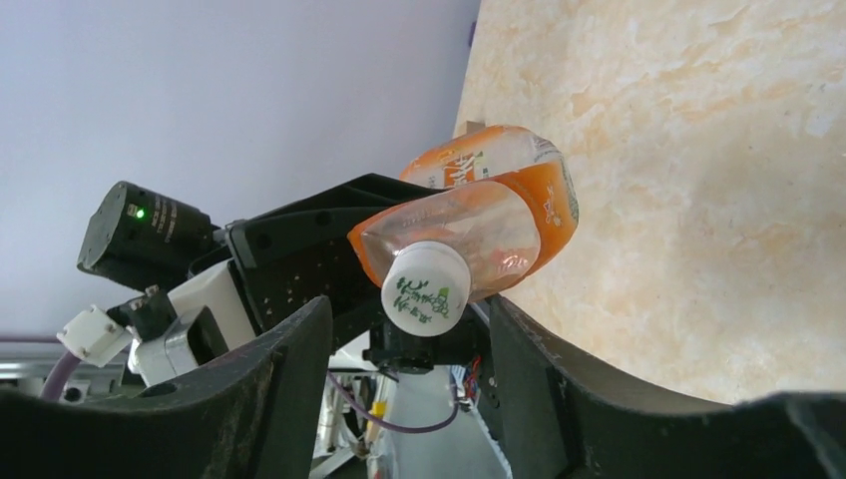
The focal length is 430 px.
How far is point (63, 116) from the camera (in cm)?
63.0
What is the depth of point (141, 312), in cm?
18.4
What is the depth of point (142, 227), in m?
0.25
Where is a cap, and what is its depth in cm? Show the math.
Pixel: (427, 279)
Edges: (407, 332), (446, 245)
Size in pixels = sqrt((446 - 407)**2 + (332 - 245)**2) = 95 px
Actual size ~ 3.4 cm
Distance = focal length * actual size / size in pixels = 430 * 3.4 / 95 = 15.4 cm
